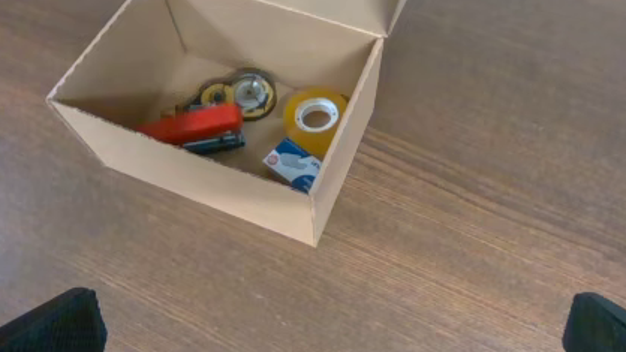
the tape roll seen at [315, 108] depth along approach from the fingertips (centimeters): 32
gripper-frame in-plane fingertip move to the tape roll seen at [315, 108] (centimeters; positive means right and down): (-2, 8)
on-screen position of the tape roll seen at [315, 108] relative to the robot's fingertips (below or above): above
